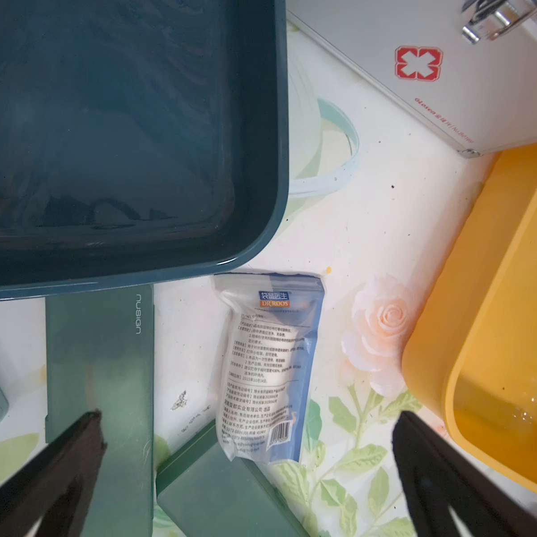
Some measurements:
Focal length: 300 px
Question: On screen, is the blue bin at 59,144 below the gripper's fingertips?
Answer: No

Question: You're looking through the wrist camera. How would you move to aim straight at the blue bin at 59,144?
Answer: Left 13.5 cm; up 6.0 cm

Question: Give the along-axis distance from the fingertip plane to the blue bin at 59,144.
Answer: About 16.2 cm

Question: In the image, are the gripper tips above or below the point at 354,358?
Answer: Below

